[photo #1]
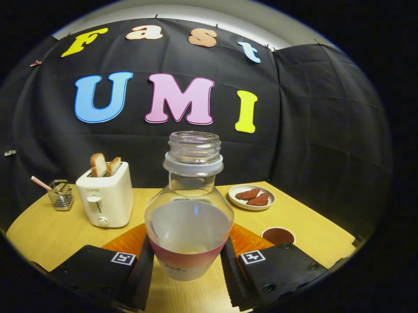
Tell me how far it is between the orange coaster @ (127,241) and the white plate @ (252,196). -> Between the orange coaster @ (127,241) and the white plate @ (252,196), the distance is 51.7 cm.
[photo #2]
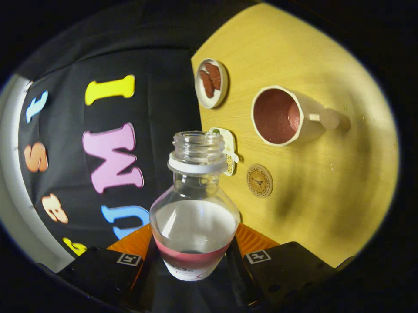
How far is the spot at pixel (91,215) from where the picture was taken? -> Judging by eye, the spot at pixel (91,215) is 54.1 cm from the camera.
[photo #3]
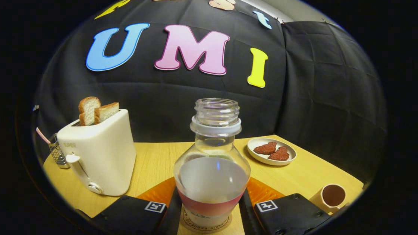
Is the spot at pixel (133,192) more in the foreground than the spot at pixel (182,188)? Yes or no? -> No.
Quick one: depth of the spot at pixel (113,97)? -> The depth of the spot at pixel (113,97) is 38.4 cm.
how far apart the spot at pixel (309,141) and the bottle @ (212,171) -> A straight line from the spot at pixel (309,141) to the bottle @ (212,171) would be 104.6 cm long.
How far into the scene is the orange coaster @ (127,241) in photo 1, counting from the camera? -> The camera sees the orange coaster @ (127,241) in photo 1 at a depth of 7.9 cm.
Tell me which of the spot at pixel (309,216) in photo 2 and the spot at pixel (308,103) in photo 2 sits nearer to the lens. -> The spot at pixel (309,216) in photo 2 and the spot at pixel (308,103) in photo 2 differ in depth, and the closer of them is the spot at pixel (308,103) in photo 2.
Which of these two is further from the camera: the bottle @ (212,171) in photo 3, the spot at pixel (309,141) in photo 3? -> Of the pair the bottle @ (212,171) in photo 3 and the spot at pixel (309,141) in photo 3, the one farther out is the spot at pixel (309,141) in photo 3.
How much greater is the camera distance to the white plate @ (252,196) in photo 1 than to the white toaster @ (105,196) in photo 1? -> Taking the white toaster @ (105,196) in photo 1 as the reference, the white plate @ (252,196) in photo 1 is farther away by 28.7 cm.
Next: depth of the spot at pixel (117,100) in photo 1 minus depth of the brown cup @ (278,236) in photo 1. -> The spot at pixel (117,100) in photo 1 is more remote from the camera than the brown cup @ (278,236) in photo 1 by 29.0 cm.
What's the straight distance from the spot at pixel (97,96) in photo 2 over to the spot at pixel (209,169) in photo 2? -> A straight line from the spot at pixel (97,96) in photo 2 to the spot at pixel (209,169) in photo 2 would be 84.2 cm long.
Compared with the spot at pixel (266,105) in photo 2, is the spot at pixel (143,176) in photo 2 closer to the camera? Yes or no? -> No.
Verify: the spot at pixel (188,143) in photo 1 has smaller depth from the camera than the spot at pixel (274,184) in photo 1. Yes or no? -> Yes.
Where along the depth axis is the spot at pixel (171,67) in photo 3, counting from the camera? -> The camera sees the spot at pixel (171,67) in photo 3 at a depth of 46.3 cm.
